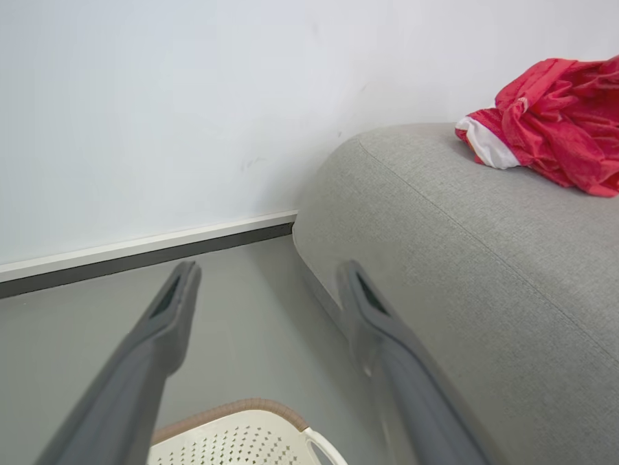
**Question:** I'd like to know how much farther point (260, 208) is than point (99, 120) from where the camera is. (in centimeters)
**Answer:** Point (260, 208) is farther by 29.9 centimetres.

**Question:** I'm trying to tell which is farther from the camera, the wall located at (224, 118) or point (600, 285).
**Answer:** The wall located at (224, 118) is further.

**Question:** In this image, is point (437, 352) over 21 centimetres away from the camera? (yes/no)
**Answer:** Yes

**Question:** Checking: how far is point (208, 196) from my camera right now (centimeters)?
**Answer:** Roughly 61.2 centimetres from the viewpoint.

